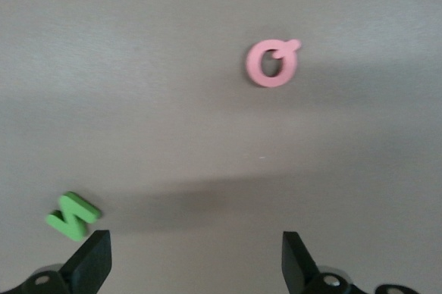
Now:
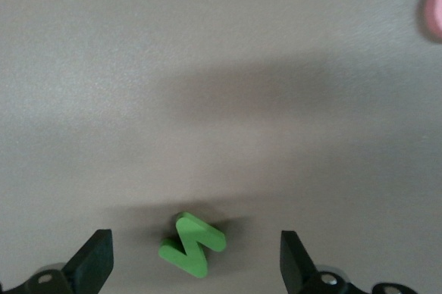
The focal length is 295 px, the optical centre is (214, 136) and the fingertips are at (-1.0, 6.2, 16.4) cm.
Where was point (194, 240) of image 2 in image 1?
[72, 213]
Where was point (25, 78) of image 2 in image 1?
out of view
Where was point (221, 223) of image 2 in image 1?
[97, 203]
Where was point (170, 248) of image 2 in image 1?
[54, 217]
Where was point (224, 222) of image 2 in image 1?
[99, 202]
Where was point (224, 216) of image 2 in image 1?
[99, 197]
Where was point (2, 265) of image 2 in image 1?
out of view
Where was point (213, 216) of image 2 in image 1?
[91, 197]
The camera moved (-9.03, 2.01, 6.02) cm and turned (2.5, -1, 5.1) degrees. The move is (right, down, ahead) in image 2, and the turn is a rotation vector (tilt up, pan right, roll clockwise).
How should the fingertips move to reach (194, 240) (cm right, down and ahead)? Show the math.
In image 1: (72, 213)
Lens distortion: small
With the camera's turn undone = (72, 213) rotated by (-2.5, 1, -5.1) degrees = (84, 238)
Disparity in x = 84 − 194 = -110 px
Pixels from centre = 84 − 214 = -130 px
Depth = (focal length × move right − pixels from centre × move ahead) / disparity = (295 × (-9.03) − (-130) × 6.02) / (-110) = (-2663.85 − (-782.6)) / (-110) = -1881.25 / (-110) = 17.1 cm
Right of the camera = (x − centre x) × depth / focal length = (194 − 214) × 17.1 / 295 = -1.2 cm
Down from the camera = (y − centre y) × depth / focal length = (240 − 136) × 17.1 / 295 = 6.0 cm
Offset = (right, down, depth) − fingertips = (-1.2, 6.0, 17.1) − (-1.0, 6.2, 16.4) = (-0.2, -0.2, 0.7) cm
Between the fingers? maybe
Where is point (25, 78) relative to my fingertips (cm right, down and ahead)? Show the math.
In image 1: out of view, so can't triangulate
Depth ≈ 16.3 cm
Right of the camera ≈ -10.6 cm
Down from the camera ≈ -3.3 cm
Offset = (right, down, depth) − fingertips = (-10.6, -3.3, 16.3) − (-1.0, 6.2, 16.4) = (-9.6, -9.5, -0.1) cm
Between the fingers? no
